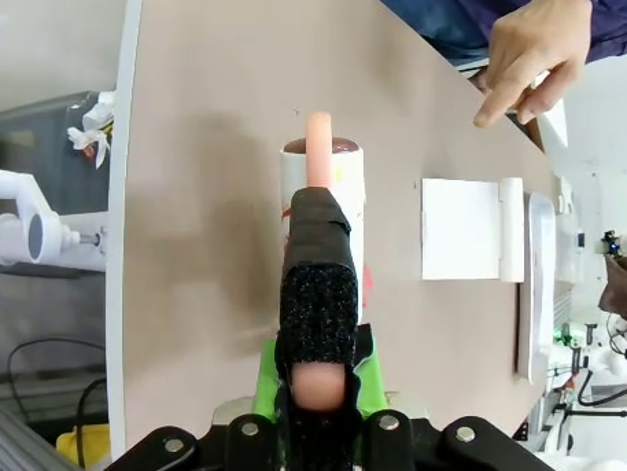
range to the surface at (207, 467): 9 centimetres
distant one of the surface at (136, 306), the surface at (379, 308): the surface at (379, 308)
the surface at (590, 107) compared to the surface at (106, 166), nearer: the surface at (106, 166)
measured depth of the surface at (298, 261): 12 centimetres
